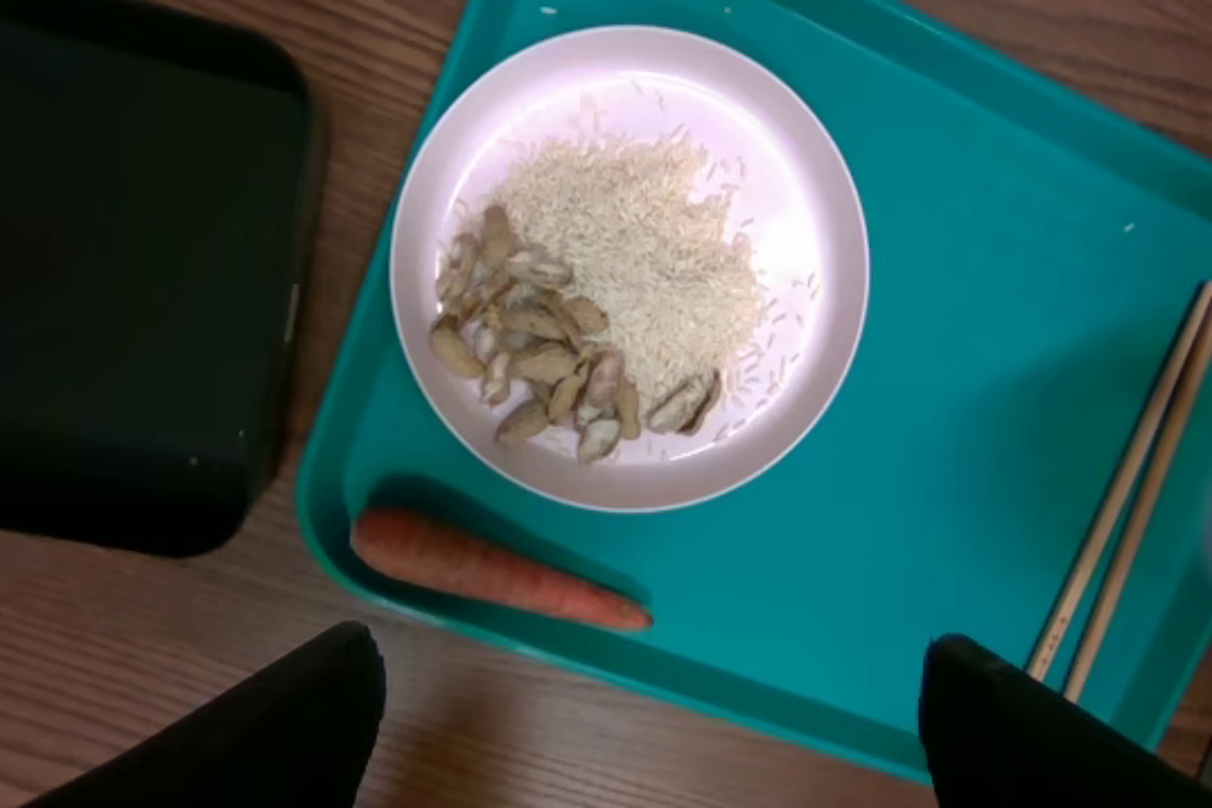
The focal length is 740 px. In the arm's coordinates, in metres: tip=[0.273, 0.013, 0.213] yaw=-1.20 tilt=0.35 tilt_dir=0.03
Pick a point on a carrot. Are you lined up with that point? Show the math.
Carrot: at (423, 551)
Going straight down, the gripper lands at: (591, 420)
Offset right in the image ~ -0.066 m
Offset up in the image ~ -0.051 m
Image right, in the arm's axes = (cos(yaw), sin(yaw)) = (cos(-1.20), sin(-1.20)) = (0.362, -0.932)
Image up, in the arm's axes = (-sin(yaw), cos(yaw)) = (0.932, 0.362)
Move = offset right * image right + offset up * image up = -0.066 * (0.362, -0.932) + (-0.051) * (0.932, 0.362) = (-0.071, 0.043) m
Target = tip + move = (0.273, 0.013) + (-0.071, 0.043) = (0.202, 0.056) m
Length of the move = sqrt((-0.071)**2 + 0.043**2) = 0.083 m
Lined up (within 0.02 m)? 0.083 >= 0.02, so no
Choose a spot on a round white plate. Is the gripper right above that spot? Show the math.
Round white plate: at (639, 82)
Going straight down, the gripper lands at: (591, 420)
Offset right in the image ~ 0.020 m
Offset up in the image ~ 0.133 m
Image right, in the arm's axes = (cos(yaw), sin(yaw)) = (cos(-1.20), sin(-1.20)) = (0.362, -0.932)
Image up, in the arm's axes = (-sin(yaw), cos(yaw)) = (0.932, 0.362)
Move = offset right * image right + offset up * image up = 0.020 * (0.362, -0.932) + 0.133 * (0.932, 0.362) = (0.131, 0.030) m
Target = tip + move = (0.273, 0.013) + (0.131, 0.030) = (0.404, 0.043) m
Length of the move = sqrt(0.131**2 + 0.030**2) = 0.134 m
Lined up (within 0.02 m)? 0.134 >= 0.02, so no
